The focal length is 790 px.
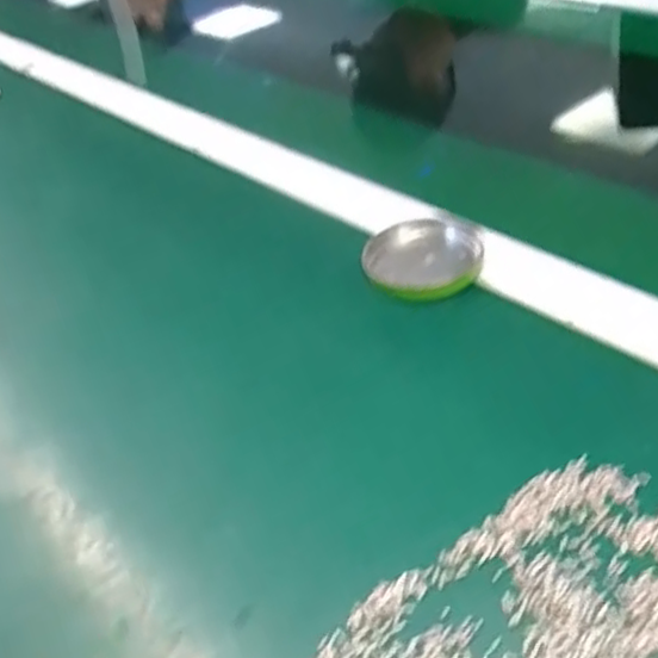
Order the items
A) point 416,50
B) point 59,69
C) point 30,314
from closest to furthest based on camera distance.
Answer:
point 30,314 → point 59,69 → point 416,50

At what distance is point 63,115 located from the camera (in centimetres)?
68.2

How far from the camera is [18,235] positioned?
0.640m

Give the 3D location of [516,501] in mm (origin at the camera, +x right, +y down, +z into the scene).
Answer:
(73, 66, 306)

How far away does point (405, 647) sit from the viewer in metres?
0.272

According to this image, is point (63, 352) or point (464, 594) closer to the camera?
point (464, 594)

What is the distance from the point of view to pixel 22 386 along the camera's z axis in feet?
2.170

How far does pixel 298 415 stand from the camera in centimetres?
60.2

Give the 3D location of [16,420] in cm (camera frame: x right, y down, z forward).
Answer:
(-25.3, 7.2, 68.0)

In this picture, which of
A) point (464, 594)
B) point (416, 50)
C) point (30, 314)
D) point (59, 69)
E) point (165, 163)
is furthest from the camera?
point (416, 50)

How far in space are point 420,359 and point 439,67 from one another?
108.1 cm

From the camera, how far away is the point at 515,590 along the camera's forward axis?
0.280 metres

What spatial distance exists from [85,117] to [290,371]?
281 millimetres

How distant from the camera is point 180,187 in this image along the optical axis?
1.829 feet

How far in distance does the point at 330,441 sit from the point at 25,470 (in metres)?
0.276

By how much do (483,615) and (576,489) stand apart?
0.064 m

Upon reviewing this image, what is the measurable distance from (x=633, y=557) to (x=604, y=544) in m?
0.011

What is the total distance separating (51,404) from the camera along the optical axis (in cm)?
65.6

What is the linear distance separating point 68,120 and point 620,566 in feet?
1.839

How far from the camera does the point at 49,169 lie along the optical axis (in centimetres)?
62.6

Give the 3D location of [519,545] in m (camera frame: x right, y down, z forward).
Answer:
(0.070, 0.079, 0.293)

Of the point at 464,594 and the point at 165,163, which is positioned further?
the point at 165,163

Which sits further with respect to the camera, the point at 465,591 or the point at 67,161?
the point at 67,161
